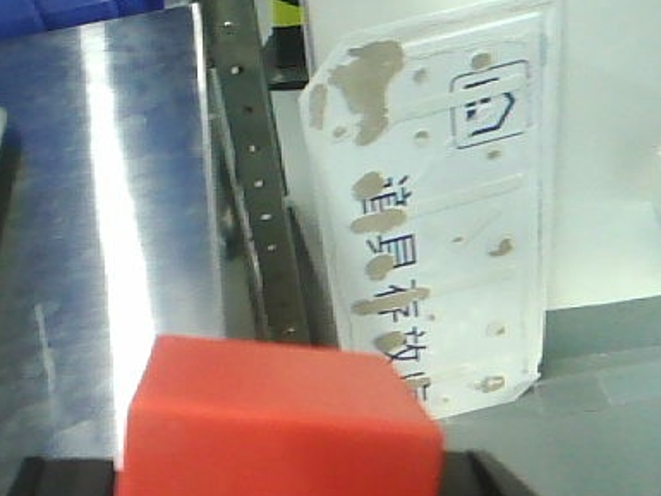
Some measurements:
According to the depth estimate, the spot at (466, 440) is 1367 mm from the camera.
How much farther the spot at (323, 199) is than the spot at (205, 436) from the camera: 1022 mm.
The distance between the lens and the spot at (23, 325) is 431 mm.
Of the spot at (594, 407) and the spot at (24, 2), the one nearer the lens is the spot at (24, 2).
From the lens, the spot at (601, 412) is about 1370 mm away.
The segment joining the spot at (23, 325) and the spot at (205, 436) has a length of 377 mm.
